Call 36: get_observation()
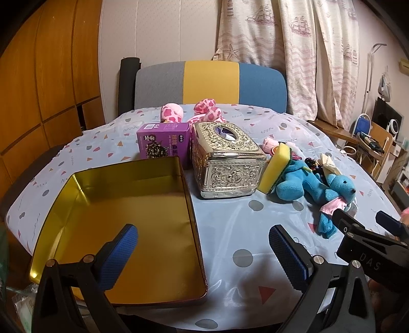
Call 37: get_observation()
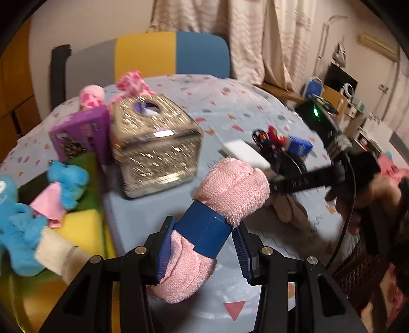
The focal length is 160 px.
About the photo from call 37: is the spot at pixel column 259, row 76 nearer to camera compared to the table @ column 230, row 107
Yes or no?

no

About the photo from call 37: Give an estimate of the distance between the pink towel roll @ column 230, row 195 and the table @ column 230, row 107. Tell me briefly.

49.2 centimetres

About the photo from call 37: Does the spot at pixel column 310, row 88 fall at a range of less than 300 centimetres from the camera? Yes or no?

yes

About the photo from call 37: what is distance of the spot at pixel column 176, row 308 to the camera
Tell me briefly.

12.7 centimetres, roughly.

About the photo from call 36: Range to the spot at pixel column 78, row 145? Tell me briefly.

It's 54.3 centimetres away.

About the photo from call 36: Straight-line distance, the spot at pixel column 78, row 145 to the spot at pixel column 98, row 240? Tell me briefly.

57.6 centimetres or so.

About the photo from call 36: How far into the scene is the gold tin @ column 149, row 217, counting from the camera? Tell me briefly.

26.4 centimetres, roughly.

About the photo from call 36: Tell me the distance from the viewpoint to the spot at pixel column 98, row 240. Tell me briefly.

About 21.5 centimetres.

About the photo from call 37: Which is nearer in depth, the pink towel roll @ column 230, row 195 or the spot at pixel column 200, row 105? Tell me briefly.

Looks like the pink towel roll @ column 230, row 195.

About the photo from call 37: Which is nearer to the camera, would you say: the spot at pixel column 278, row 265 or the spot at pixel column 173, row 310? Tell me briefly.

Should be the spot at pixel column 278, row 265.

